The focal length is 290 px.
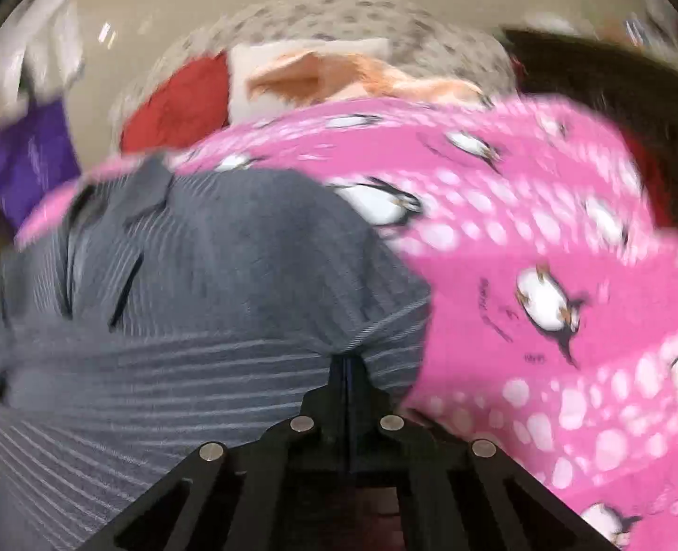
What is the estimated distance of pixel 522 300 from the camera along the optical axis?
124 millimetres

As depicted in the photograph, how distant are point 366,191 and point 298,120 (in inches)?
7.04

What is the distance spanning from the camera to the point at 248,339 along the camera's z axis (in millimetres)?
119

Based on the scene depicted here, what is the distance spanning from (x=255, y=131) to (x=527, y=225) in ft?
0.927

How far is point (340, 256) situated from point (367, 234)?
0.062ft

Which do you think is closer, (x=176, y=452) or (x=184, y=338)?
(x=176, y=452)

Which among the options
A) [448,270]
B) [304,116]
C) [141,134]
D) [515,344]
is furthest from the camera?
[141,134]

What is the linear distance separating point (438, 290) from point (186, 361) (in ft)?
0.387

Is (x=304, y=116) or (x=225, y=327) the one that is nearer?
(x=225, y=327)

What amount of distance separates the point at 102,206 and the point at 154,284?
0.152 metres

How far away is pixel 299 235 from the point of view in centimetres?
13.8

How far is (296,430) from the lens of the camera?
0.233 ft

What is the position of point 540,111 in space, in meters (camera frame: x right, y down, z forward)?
(0.275, -0.232, 0.287)

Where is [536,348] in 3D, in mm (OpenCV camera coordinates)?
(91, 32, 110)

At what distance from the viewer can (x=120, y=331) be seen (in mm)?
121

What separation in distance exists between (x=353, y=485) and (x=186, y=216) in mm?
170

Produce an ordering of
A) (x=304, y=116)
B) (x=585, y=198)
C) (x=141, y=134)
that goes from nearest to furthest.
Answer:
1. (x=585, y=198)
2. (x=304, y=116)
3. (x=141, y=134)

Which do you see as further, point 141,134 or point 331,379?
point 141,134

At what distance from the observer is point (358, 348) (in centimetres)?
11.4

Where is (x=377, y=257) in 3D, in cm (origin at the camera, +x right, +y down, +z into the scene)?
(1.8, -0.8, 13.3)

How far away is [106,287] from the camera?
0.448ft

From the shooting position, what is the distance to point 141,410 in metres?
0.099

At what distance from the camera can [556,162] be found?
19.1cm
